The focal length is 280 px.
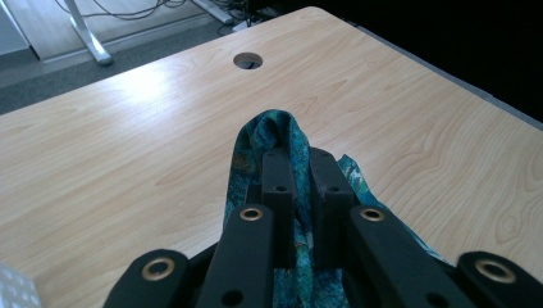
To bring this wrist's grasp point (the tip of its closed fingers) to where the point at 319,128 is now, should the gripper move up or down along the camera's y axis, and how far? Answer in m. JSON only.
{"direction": "up", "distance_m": 0.042}

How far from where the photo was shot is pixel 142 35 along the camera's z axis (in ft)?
5.310

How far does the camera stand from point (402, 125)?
39.6 cm

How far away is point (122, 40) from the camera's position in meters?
1.573

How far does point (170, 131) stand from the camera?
0.357 metres

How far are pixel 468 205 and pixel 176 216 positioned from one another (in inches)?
12.95

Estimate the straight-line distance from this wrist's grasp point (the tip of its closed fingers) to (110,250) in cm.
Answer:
23.4

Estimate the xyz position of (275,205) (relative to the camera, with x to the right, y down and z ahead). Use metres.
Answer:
(0.001, 0.015, 0.078)

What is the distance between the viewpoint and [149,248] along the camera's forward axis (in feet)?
0.867

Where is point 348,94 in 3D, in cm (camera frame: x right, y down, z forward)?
(12.1, -9.3, 43.1)

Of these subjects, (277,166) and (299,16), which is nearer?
(277,166)

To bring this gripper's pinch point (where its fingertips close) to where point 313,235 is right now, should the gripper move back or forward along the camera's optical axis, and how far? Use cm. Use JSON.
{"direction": "back", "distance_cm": 2.6}

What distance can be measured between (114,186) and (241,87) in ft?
0.720

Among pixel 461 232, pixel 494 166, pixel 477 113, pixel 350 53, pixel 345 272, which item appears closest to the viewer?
pixel 345 272

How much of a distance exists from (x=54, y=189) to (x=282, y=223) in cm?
32.0

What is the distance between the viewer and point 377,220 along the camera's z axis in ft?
0.230

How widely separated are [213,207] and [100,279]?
117 mm

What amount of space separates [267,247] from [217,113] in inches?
13.38

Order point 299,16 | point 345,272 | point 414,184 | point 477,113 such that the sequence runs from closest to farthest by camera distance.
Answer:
point 345,272, point 414,184, point 477,113, point 299,16

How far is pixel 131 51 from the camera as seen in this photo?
4.955ft

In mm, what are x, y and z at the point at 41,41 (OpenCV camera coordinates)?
(-1242, -607, 1492)

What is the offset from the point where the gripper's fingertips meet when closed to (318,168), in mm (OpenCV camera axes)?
(6, -3, -20)

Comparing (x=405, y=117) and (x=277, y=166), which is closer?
(x=277, y=166)

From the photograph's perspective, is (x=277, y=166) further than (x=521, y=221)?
No

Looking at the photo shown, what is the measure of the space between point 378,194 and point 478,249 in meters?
0.113

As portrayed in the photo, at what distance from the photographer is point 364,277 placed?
0.067 m

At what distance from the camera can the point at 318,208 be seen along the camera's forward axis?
0.083 m
